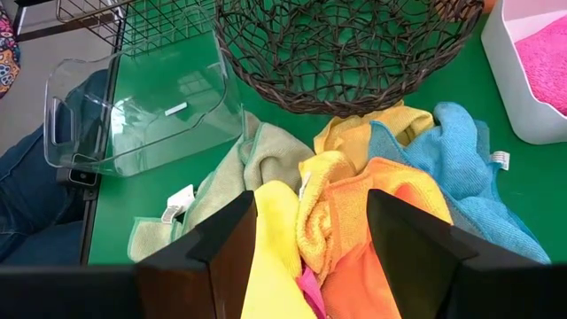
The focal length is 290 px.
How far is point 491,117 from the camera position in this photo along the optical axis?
364 millimetres

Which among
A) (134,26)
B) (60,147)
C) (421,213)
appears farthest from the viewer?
(134,26)

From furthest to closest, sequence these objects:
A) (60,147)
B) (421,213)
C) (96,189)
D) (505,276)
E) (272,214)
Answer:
(96,189) > (60,147) > (272,214) > (421,213) > (505,276)

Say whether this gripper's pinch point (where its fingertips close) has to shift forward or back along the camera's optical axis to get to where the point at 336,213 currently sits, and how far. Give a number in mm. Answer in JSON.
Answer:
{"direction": "forward", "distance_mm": 129}

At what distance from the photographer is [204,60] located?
49.4 centimetres

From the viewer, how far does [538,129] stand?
316 mm

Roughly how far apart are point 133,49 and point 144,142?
199 mm

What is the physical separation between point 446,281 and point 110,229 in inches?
18.80

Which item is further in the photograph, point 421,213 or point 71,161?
point 71,161

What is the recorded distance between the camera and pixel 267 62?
44.8 centimetres

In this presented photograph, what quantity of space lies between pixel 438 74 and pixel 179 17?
0.46 m

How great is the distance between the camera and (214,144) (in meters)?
0.43

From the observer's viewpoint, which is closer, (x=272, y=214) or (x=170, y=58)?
(x=272, y=214)

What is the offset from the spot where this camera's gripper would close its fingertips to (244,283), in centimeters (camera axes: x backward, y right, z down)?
(2.4, -2.2, 1.9)

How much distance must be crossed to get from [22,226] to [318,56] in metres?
0.67

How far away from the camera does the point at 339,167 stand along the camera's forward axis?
12.03 inches

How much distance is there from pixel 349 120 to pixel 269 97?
10.4 centimetres

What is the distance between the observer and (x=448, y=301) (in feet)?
0.20

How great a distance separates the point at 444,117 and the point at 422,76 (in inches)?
2.60

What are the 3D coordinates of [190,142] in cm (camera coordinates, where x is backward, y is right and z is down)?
(-40.0, -12.5, -2.2)

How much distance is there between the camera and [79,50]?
6.070ft

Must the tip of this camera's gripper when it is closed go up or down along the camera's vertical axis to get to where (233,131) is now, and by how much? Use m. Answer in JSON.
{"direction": "up", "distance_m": 0.056}

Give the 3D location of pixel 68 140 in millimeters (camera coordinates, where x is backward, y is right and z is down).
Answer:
(-404, -301, -25)

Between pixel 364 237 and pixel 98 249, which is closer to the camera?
pixel 364 237

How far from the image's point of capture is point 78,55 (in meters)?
1.83

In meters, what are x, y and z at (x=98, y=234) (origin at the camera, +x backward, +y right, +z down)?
(-0.432, -0.276, 0.115)

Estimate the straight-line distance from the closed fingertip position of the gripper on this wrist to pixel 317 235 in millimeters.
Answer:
179
